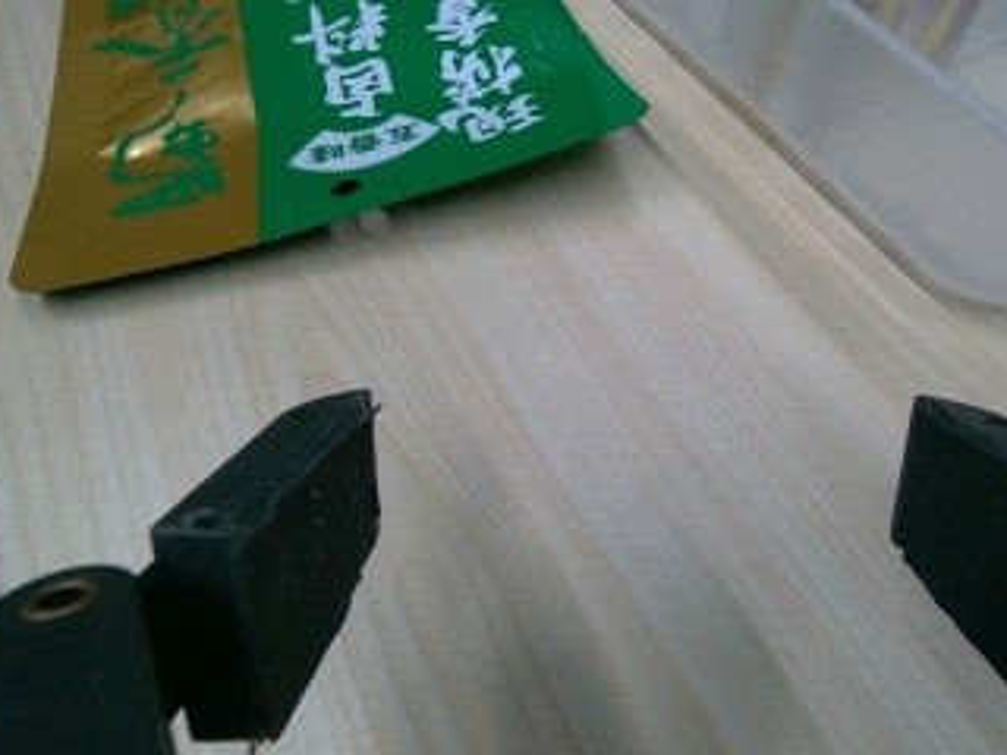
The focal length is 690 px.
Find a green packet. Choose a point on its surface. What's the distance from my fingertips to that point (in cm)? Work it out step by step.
Where the fingertips would meet: at (623, 417), depth: about 11.2 cm
Green packet: at (262, 117), depth: about 19.0 cm
Forward = object depth - fingertip depth = 19.0 - 11.2 = 7.8 cm
Right of the fingertips: about -9.4 cm
Down from the fingertips: about -7.9 cm
Distance = sqrt(forward^2 + right^2 + down^2) = sqrt(7.8^2 + (-9.4)^2 + (-7.9)^2) = 14.5 cm
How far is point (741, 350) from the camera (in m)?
0.17
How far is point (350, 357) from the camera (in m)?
0.16
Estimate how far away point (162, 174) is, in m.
0.18
